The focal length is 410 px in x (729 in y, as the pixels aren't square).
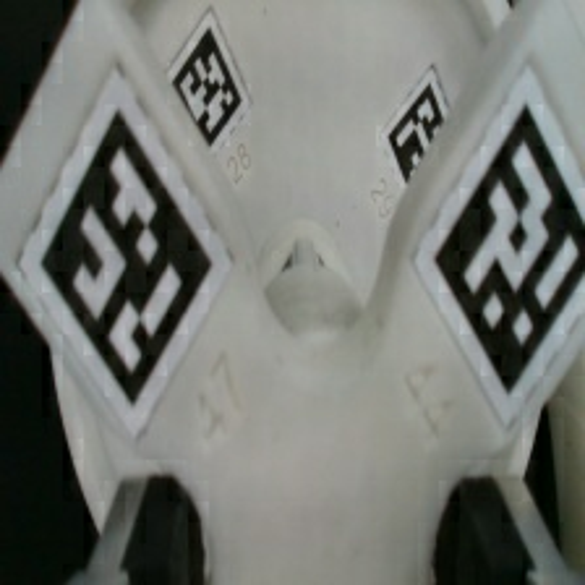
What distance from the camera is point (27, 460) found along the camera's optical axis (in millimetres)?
191

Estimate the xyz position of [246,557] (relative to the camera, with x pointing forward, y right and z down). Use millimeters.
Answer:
(62, -8, 23)

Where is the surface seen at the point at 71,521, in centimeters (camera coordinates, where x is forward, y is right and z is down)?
(19.5, -10.6, 6.2)

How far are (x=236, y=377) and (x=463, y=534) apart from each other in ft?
0.114

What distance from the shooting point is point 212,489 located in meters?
0.060

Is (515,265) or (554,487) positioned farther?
(554,487)

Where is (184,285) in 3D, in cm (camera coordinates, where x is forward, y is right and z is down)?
(5.4, -1.5, 0.0)

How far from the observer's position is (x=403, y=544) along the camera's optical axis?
62 millimetres

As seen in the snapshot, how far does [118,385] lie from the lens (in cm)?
5.6

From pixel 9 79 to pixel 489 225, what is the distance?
0.622 ft

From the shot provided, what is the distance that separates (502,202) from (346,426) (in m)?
0.026

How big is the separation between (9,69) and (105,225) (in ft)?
0.515

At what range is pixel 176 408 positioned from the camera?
5.7 cm

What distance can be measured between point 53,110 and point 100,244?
0.010 meters

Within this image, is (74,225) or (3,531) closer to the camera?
(74,225)

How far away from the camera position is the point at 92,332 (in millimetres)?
54

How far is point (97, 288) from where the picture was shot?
0.053m

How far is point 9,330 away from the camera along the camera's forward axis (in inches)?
7.23

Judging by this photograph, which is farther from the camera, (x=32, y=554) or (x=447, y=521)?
(x=32, y=554)

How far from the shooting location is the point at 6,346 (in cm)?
18.4

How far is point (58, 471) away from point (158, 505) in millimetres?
164
